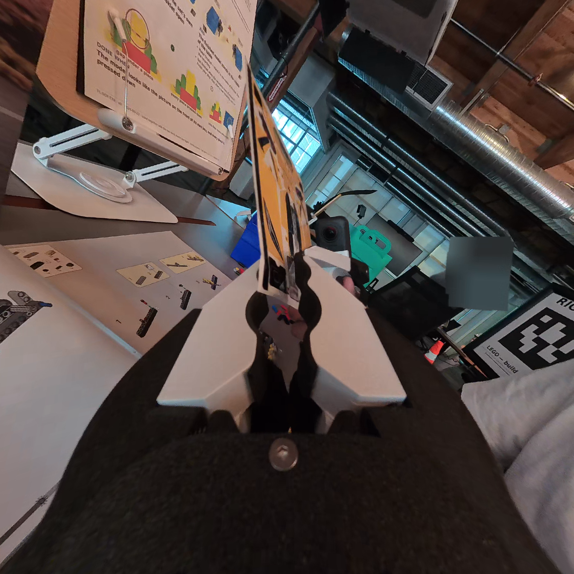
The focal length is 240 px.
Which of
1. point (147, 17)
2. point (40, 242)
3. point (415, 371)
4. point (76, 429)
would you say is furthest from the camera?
point (147, 17)

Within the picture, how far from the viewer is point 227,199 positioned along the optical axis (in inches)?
181.60

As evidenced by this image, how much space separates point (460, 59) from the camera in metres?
3.118

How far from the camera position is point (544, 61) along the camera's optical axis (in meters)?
2.472

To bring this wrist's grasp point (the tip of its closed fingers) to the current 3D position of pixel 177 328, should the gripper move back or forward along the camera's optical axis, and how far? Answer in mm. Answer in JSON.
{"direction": "back", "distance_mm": 67}

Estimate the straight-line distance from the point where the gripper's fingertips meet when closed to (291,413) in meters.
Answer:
0.196

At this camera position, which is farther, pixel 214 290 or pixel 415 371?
pixel 214 290

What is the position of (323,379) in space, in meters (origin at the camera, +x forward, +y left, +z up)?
(0.070, -0.011, -0.027)

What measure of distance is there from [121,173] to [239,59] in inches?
12.29

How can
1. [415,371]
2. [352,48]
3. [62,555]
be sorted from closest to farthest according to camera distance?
[62,555] < [415,371] < [352,48]

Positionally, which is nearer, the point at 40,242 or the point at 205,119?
the point at 40,242

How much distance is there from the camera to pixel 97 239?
0.961ft

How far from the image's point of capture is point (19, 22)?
15.4 cm

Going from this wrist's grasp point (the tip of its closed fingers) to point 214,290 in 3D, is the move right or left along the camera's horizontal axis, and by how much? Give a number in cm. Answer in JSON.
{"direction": "left", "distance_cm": 11.4}

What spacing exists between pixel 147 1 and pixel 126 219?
25.2 centimetres

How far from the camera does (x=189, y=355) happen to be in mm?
76

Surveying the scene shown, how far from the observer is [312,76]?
15.865 feet

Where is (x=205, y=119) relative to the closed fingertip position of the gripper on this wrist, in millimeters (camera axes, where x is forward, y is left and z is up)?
(236, 131, 256)

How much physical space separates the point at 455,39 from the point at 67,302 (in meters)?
4.690

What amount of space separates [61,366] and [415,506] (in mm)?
191

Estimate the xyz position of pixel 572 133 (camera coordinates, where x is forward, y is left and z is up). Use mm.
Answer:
(2888, -3422, 1841)

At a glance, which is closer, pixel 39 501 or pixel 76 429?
pixel 39 501

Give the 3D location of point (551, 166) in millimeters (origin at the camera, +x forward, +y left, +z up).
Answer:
(3026, -3319, 1512)

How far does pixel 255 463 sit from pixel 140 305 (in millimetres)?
256

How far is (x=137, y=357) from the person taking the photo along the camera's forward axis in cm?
18.2

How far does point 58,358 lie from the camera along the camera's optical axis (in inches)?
5.84

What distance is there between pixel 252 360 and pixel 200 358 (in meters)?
0.016
